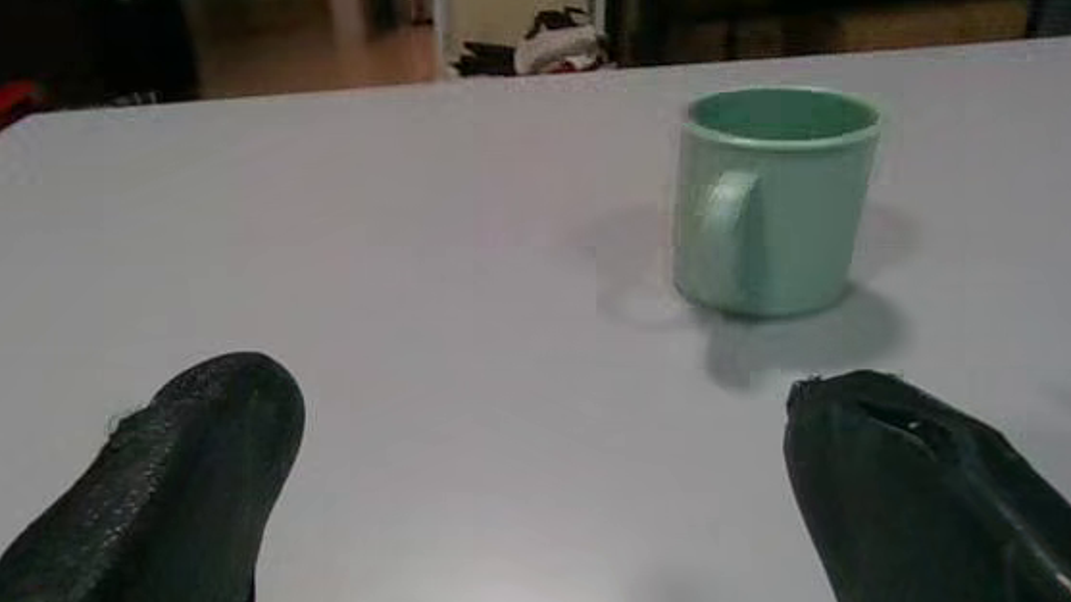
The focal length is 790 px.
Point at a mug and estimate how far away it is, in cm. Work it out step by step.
Pixel: (772, 197)
Edge pixels: (676, 185), (860, 215)
Size in pixels = sqrt((860 - 676)^2 + (215 - 185)^2) = 186 px
Actual size ≈ 7.5 cm
Distance = focal length * actual size / size in pixels = 790 * 7.5 / 186 = 31.9 cm
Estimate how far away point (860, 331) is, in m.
0.328
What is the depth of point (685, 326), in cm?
33.8
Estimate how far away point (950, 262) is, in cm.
37.1
